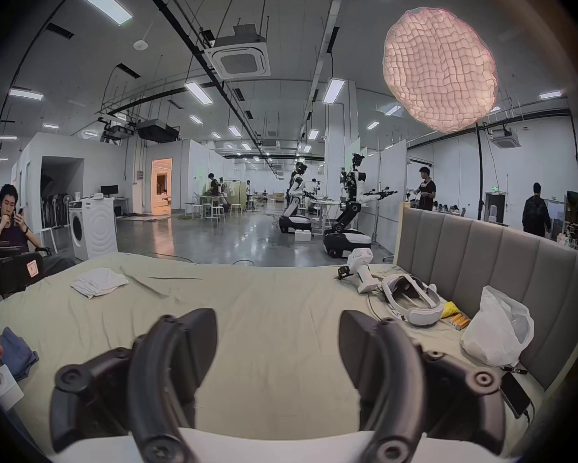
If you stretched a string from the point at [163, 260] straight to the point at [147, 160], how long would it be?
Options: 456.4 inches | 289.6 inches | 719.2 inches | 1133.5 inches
289.6 inches
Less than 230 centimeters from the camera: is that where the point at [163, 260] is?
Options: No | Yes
Yes
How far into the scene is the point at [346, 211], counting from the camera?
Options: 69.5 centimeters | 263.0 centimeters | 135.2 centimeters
263.0 centimeters
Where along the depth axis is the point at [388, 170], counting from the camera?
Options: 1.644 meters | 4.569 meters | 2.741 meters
2.741 meters
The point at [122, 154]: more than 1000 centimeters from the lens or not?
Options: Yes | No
No
